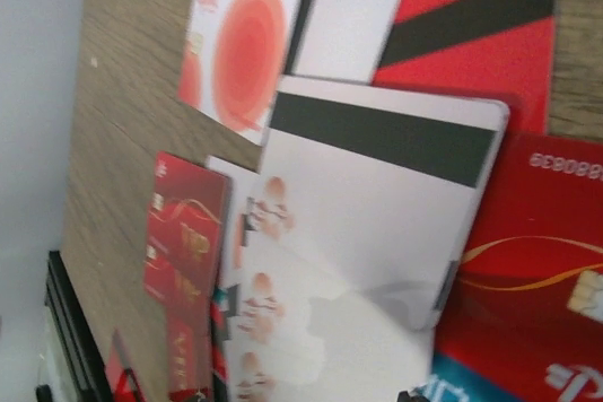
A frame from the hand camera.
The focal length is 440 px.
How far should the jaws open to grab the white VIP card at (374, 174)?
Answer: Roughly 5.5cm.
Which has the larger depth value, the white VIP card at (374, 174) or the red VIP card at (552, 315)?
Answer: The white VIP card.
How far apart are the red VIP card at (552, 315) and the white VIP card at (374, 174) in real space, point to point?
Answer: Roughly 5.6cm.
